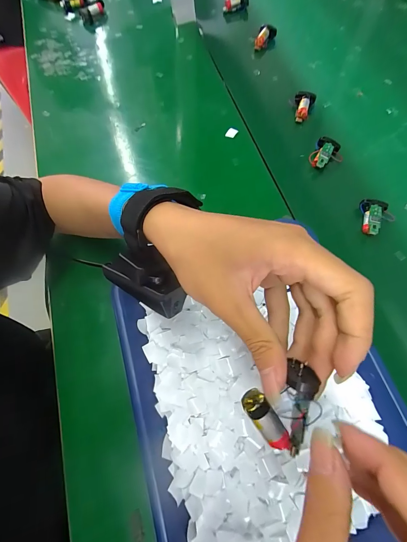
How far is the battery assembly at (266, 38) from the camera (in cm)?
53.4
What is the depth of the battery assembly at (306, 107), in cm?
46.0
